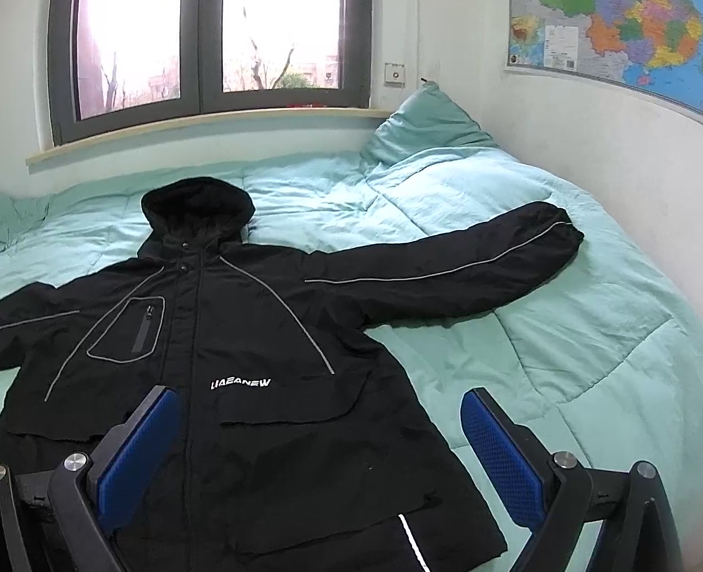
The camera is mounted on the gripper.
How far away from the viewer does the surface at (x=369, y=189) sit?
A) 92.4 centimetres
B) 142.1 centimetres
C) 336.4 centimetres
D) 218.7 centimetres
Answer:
A
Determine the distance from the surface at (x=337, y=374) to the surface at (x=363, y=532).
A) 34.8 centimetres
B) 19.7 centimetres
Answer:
B
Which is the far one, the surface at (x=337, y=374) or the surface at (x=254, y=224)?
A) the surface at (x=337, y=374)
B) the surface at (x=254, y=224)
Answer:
B
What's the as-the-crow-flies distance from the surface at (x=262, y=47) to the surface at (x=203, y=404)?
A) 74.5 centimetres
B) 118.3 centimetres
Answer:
B
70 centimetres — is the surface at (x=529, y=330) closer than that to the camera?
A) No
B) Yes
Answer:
B
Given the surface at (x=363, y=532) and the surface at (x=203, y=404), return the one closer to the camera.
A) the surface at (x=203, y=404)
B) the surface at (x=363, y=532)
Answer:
B
